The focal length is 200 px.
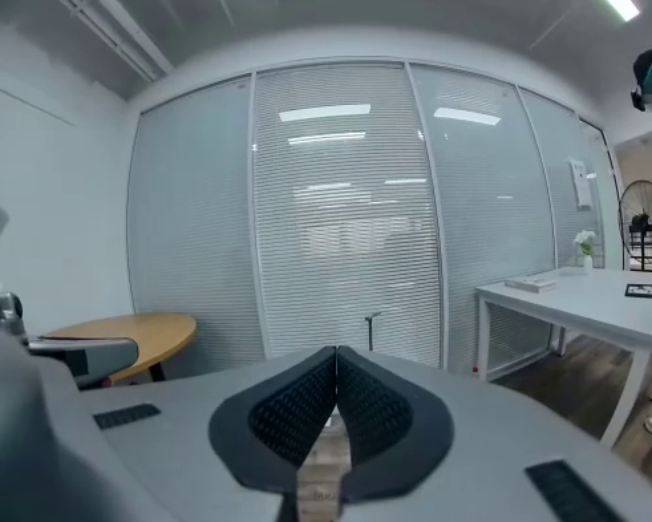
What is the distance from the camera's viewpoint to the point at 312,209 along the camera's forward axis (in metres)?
0.993

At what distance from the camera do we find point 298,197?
995 mm

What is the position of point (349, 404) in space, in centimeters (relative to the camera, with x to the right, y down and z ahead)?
(1.1, 7.4, 9.0)

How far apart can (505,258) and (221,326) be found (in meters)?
1.696

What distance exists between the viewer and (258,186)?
100.4 centimetres

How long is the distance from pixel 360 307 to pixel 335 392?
3.043 ft

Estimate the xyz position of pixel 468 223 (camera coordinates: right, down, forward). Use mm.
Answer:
(785, -204, 946)

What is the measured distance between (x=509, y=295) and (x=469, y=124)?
1045 mm

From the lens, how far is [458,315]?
0.968 metres

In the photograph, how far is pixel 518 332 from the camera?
3.071 ft

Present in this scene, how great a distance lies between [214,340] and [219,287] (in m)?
0.318

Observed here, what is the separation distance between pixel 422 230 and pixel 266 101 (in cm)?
117.7

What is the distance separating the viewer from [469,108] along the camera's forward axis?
91.1 centimetres

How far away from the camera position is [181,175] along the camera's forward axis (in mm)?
1033

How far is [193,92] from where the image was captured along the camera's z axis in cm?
102.1

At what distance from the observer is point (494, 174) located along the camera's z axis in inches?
36.22

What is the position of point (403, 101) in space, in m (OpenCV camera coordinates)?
(0.444, -0.949, 0.943)

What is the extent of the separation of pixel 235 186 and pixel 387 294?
3.254 feet
